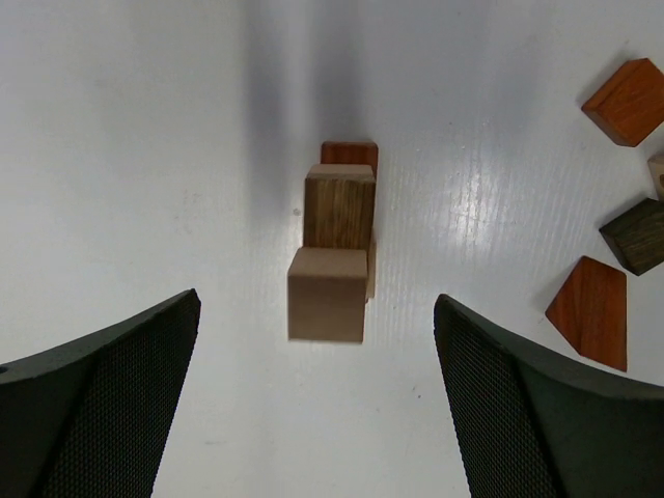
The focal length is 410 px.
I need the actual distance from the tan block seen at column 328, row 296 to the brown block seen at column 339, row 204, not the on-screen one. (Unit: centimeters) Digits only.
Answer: 4.1
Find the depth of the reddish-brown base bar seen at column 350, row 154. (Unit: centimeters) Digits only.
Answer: 20.7
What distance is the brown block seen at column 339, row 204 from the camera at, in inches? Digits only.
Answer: 6.8
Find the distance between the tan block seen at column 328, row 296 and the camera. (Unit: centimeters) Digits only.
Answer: 15.3
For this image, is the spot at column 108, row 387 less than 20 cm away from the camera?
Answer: Yes.
